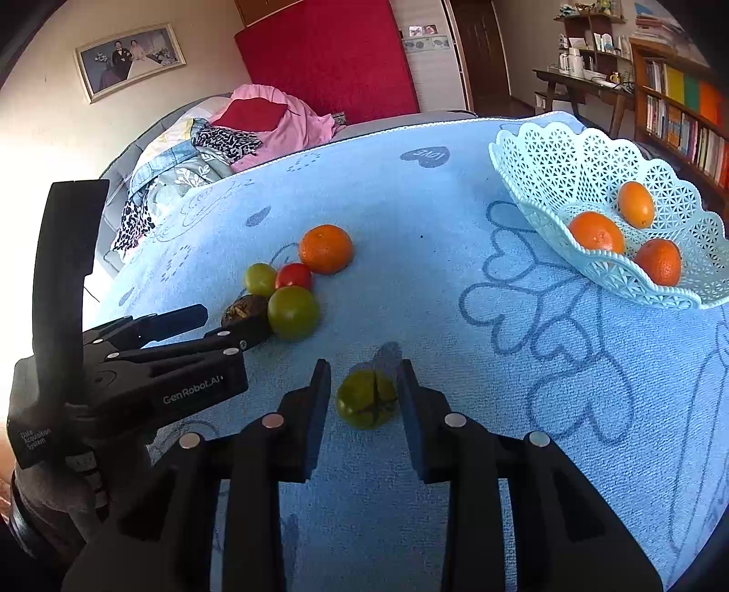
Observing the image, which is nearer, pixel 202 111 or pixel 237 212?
pixel 237 212

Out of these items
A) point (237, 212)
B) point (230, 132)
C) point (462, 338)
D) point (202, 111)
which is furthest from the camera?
point (202, 111)

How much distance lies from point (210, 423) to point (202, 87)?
2.965 m

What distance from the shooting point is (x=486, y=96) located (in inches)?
140.27

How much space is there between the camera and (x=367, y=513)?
101 mm

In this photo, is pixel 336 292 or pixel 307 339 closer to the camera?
pixel 307 339

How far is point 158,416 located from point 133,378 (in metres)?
0.017

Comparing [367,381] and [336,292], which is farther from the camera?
[336,292]

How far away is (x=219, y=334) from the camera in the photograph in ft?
0.444

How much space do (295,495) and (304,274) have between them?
140mm

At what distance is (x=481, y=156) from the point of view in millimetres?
267

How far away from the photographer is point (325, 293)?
0.648 ft

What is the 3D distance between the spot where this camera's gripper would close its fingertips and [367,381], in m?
0.009

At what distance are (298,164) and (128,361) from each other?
0.408m

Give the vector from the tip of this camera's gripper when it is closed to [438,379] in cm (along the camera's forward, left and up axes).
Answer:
(0.6, -3.9, -0.4)

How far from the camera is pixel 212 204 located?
1.287 feet

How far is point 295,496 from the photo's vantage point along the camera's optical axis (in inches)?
4.46

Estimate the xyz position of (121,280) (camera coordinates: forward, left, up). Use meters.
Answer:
(0.340, 0.398, 0.031)

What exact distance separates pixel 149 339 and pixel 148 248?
1.092 ft

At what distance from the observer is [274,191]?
1.143 ft

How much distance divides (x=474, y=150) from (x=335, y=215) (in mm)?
188

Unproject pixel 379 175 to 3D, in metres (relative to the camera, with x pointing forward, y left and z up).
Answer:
(0.297, -0.021, 0.141)

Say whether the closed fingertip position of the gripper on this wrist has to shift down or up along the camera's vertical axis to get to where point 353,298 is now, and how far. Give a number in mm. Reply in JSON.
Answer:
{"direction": "up", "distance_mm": 36}

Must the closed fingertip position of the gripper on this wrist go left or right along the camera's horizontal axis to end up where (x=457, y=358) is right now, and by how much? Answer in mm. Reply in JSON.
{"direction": "right", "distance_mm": 49}

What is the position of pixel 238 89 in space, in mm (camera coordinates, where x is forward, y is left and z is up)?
(1608, 971, 1664)

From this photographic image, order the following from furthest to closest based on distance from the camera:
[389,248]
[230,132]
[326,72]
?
[326,72] > [230,132] > [389,248]

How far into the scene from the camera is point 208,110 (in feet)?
4.861
